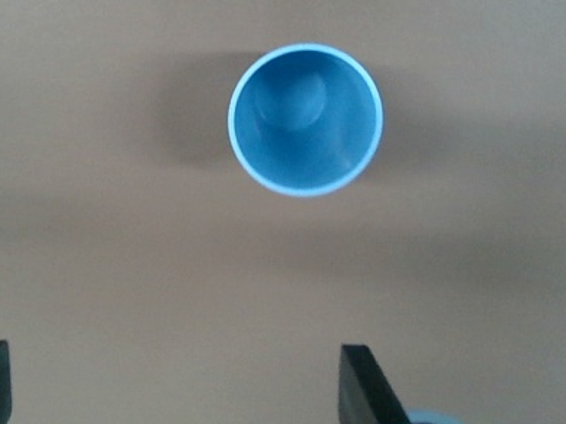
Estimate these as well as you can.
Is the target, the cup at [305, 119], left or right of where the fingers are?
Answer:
right
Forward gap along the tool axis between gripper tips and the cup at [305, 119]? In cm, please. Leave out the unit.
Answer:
23.7
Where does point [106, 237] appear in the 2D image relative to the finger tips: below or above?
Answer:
above
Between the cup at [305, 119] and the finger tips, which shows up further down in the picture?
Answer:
the finger tips
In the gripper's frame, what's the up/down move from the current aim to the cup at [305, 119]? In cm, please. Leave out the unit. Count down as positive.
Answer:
-5.6
